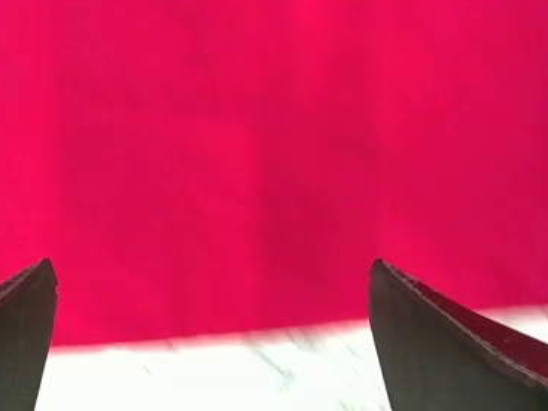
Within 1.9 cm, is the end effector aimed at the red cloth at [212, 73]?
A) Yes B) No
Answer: B) No
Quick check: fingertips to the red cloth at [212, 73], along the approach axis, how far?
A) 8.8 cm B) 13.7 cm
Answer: B) 13.7 cm
